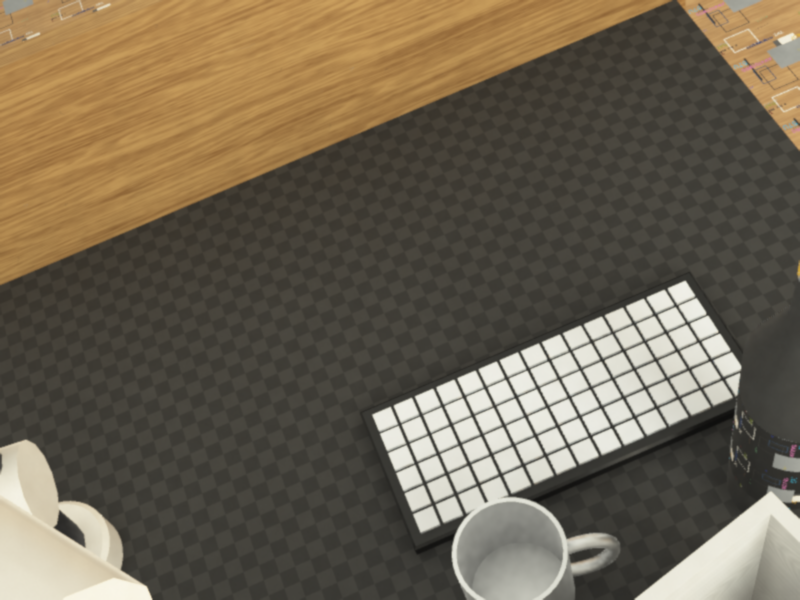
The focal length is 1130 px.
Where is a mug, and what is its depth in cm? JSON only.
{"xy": [522, 553], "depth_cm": 85.5}
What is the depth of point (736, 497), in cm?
83.6
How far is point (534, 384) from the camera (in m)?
0.92
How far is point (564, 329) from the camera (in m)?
0.94
